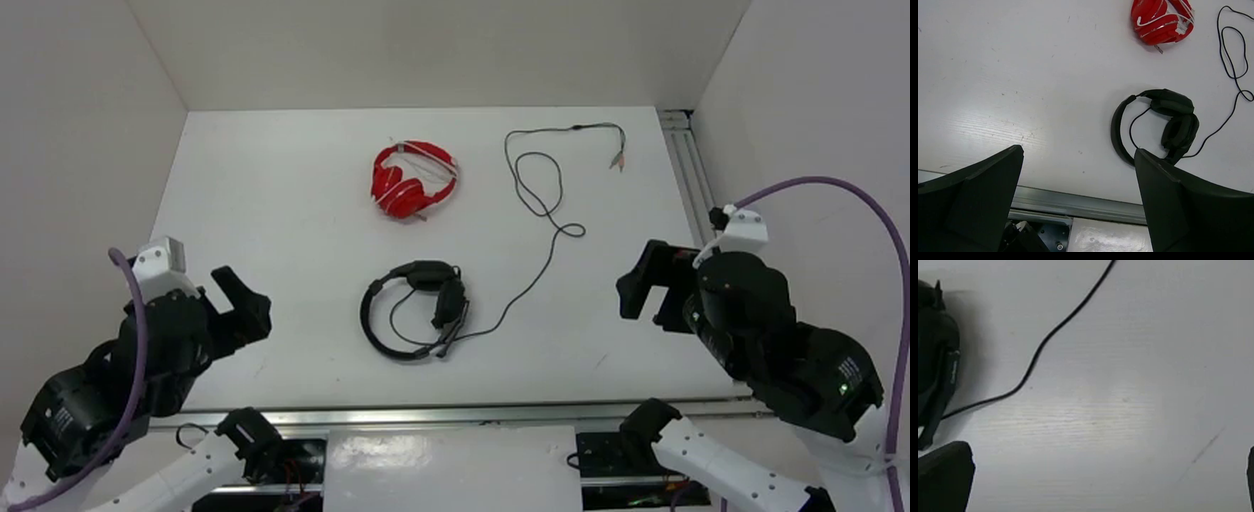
Along the camera's viewing axis, point [988, 423] is 19.8 in out.
Point [1188, 306] has a depth from the camera of 18.0 in.
Comparing how far point [939, 383] and point [918, 483] are from the camera, the nearer is point [918, 483].
As far as I can tell, point [1221, 400] is 17.1 in from the camera.
In this image, the depth of point [1238, 301] is roughly 17.4 in.
Relative to the camera, point [1194, 325] sits at a depth of 17.8 in.
